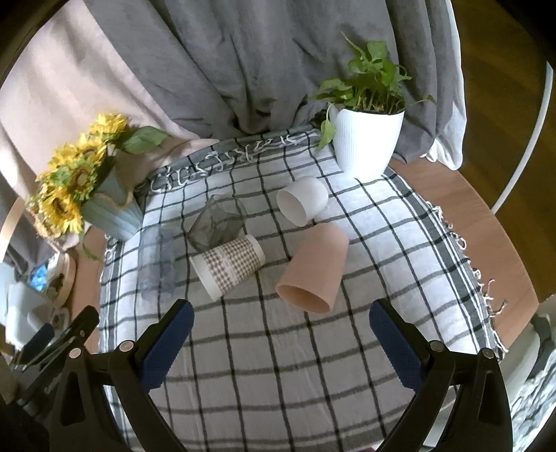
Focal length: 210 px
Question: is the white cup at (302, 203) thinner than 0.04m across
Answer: no

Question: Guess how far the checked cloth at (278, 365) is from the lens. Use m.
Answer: It's about 0.242m away.

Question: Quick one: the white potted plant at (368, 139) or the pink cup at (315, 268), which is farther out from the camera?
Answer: The white potted plant is further.

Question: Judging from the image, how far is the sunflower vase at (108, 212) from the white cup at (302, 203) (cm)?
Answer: They're about 38.3cm apart.

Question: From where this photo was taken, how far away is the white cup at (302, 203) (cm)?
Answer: 30.6cm, roughly.

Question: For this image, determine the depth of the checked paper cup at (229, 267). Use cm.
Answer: Around 27.1cm.

